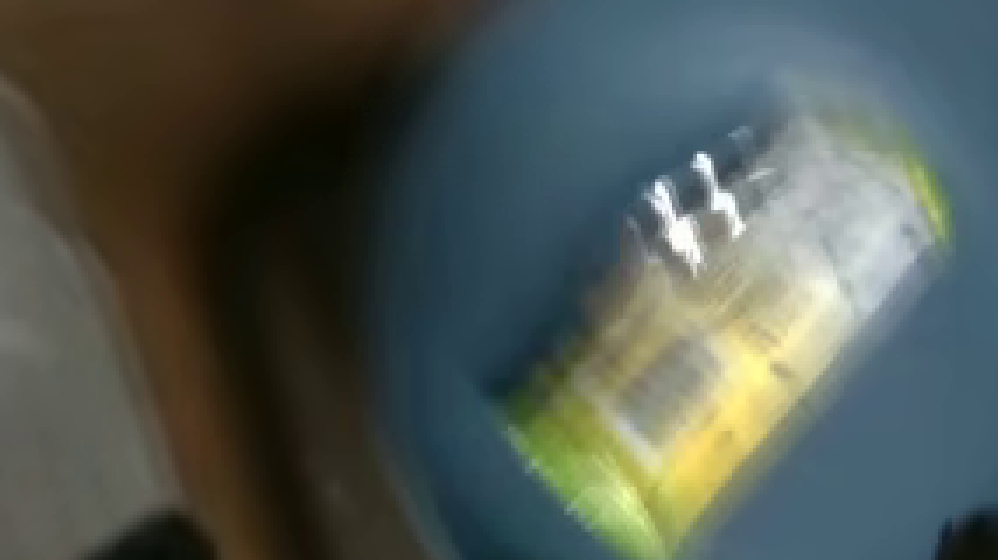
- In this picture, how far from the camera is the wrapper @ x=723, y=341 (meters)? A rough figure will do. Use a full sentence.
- The camera is separated from the wrapper @ x=723, y=341 by 0.26 meters.
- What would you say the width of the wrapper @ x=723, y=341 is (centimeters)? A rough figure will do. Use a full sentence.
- The wrapper @ x=723, y=341 has a width of 6 centimeters.
